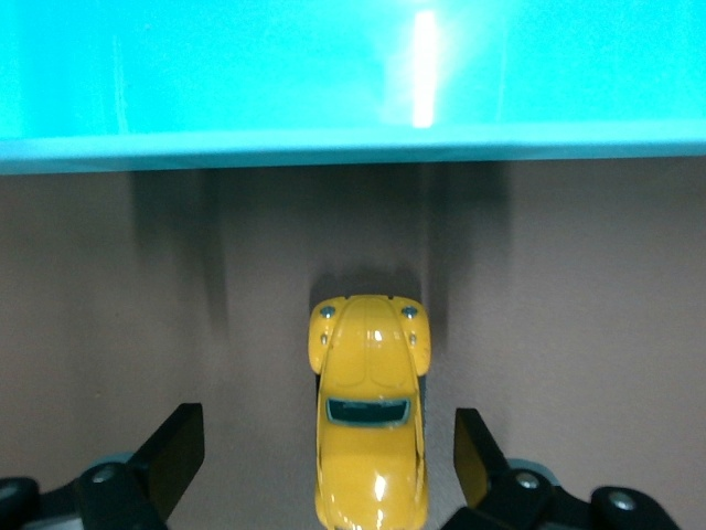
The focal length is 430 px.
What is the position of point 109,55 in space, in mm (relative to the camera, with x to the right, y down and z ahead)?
(-101, -87, 173)

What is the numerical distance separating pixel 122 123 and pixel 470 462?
183 mm

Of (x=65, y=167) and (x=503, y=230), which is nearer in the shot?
(x=65, y=167)

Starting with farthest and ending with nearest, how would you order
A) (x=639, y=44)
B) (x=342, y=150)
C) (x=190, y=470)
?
(x=639, y=44) > (x=190, y=470) > (x=342, y=150)

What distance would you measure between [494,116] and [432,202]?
0.041m

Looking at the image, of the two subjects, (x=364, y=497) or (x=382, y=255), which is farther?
(x=382, y=255)

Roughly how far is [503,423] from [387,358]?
69 mm

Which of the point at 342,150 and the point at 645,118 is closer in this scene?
the point at 342,150

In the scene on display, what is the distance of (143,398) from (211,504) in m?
0.059

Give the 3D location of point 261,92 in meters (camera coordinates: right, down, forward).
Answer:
(-0.038, -0.071, 0.171)

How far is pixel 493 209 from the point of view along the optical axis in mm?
173

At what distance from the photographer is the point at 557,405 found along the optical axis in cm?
18.3

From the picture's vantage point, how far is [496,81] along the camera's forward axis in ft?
0.543

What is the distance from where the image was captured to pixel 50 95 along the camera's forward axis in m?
0.176

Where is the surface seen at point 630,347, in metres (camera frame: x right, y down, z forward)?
(0.115, 0.032, 0.177)

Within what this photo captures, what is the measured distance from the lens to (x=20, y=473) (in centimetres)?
20.2

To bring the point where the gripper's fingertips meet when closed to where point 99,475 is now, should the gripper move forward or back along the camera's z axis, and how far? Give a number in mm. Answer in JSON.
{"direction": "back", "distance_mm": 60}

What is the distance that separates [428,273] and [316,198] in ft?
0.184

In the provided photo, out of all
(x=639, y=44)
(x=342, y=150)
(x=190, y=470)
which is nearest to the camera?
(x=342, y=150)

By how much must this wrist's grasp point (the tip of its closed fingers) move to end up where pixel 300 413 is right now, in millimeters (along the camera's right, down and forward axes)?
(-15, 2, 26)

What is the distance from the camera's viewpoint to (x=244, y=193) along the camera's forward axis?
178 mm

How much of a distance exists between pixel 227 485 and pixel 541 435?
0.143 meters

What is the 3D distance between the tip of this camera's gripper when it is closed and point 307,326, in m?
0.045

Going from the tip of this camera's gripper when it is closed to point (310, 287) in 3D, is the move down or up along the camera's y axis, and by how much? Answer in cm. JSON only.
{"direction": "up", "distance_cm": 5.5}

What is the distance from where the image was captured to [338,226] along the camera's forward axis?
0.178 m

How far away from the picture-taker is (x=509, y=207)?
173 mm

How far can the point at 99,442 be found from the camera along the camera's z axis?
7.77 inches
